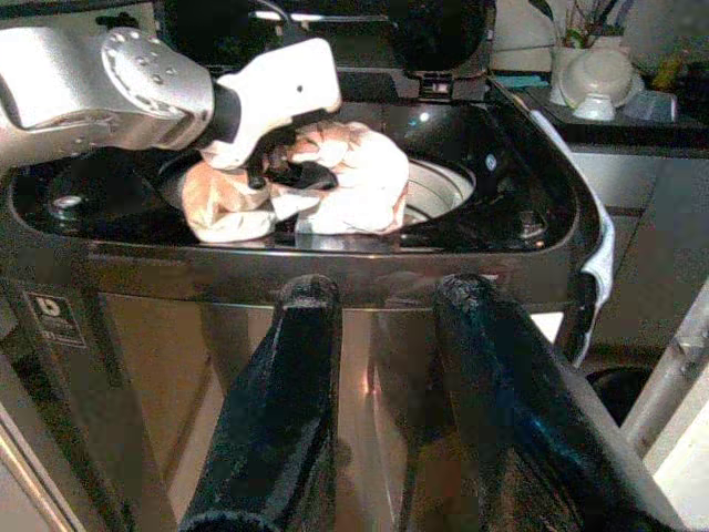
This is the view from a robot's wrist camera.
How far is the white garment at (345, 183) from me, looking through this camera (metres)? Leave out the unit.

0.397

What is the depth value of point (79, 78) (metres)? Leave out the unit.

0.227

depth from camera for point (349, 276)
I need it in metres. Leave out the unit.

0.358

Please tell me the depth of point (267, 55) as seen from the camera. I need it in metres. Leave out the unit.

0.296

